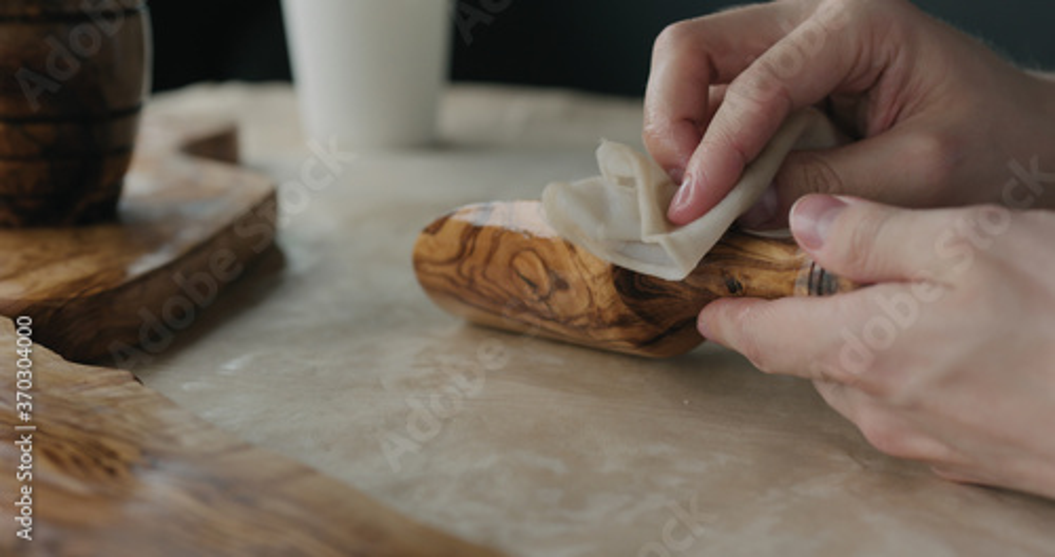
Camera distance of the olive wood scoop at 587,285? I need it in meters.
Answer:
It's roughly 0.484 m from the lens.
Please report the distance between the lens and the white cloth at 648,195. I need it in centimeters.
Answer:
Depth: 46.7 cm.
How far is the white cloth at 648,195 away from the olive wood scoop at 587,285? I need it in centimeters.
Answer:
~3.7 cm
